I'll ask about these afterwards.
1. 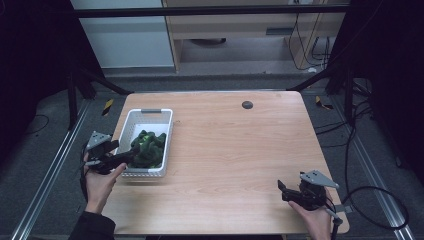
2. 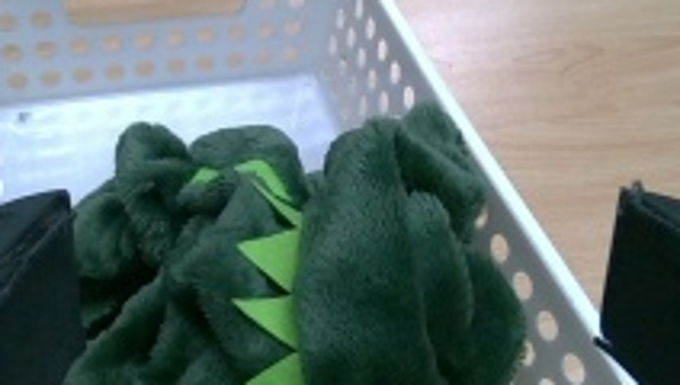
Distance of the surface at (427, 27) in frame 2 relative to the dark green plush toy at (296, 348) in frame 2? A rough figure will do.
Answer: 0.28 m.
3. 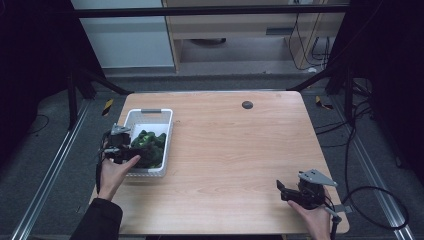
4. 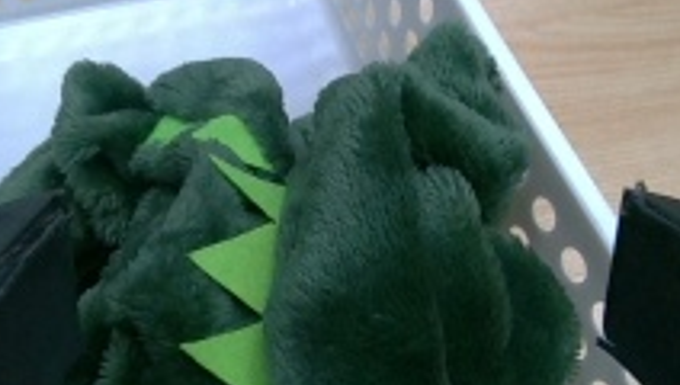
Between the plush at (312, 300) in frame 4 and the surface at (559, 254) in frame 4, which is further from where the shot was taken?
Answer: The surface at (559, 254) in frame 4.
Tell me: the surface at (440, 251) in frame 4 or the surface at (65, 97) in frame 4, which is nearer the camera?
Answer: The surface at (440, 251) in frame 4.
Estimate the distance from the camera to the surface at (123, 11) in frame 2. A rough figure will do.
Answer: 0.36 m.
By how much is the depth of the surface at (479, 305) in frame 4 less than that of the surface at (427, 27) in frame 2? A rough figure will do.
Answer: 0.27 m.
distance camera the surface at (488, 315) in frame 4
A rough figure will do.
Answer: 0.13 m.
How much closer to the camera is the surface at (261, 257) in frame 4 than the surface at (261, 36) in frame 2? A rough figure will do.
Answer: 0.19 m.
